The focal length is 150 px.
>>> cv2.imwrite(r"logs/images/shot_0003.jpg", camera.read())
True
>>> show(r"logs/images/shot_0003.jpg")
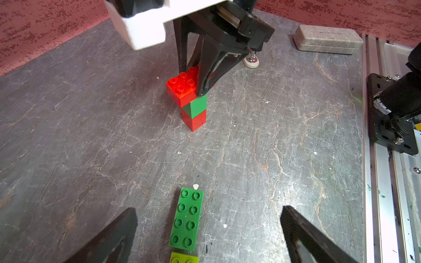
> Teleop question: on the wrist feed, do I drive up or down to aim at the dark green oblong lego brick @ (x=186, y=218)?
Down.
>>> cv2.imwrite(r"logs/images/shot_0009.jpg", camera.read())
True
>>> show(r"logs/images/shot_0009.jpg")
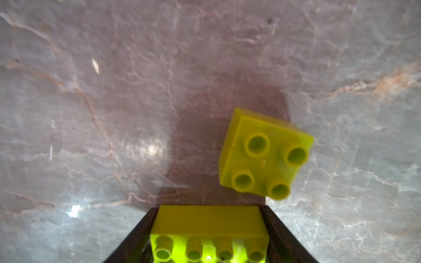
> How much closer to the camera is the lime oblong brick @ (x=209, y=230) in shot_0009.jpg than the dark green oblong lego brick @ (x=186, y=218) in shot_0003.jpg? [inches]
4.3 inches.
